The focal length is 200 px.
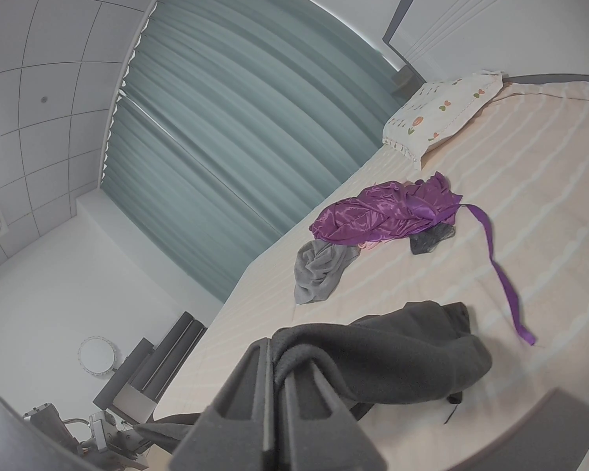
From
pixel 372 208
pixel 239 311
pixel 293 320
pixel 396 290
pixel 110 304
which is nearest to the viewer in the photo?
pixel 396 290

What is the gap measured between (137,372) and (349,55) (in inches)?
141.91

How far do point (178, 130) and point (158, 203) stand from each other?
1.016 metres

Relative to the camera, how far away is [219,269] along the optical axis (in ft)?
8.259

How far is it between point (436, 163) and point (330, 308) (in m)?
0.513

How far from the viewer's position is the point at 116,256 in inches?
88.96

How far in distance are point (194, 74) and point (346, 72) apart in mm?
1288

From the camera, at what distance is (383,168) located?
2.889ft

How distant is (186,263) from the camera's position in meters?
2.635

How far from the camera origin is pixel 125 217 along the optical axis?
2.434m

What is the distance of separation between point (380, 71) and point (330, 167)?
0.830m

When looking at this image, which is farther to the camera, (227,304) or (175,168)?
(175,168)

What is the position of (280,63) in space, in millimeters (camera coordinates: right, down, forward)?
(-72, -1302, 1257)

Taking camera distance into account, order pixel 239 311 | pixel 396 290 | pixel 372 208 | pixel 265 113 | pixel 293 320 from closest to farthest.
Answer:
1. pixel 396 290
2. pixel 372 208
3. pixel 293 320
4. pixel 239 311
5. pixel 265 113

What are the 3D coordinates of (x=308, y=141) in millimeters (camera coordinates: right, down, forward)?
(120, -741, 1536)

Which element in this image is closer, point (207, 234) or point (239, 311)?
point (239, 311)

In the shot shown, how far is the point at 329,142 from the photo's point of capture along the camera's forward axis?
4.943 feet

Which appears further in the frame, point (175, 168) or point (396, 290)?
point (175, 168)

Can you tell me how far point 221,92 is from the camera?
4.695 feet

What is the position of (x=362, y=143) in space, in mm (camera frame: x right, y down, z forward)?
(533, -696, 1460)

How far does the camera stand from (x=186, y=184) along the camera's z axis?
1.968m

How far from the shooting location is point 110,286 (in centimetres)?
208.3

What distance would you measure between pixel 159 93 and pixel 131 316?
2.747m
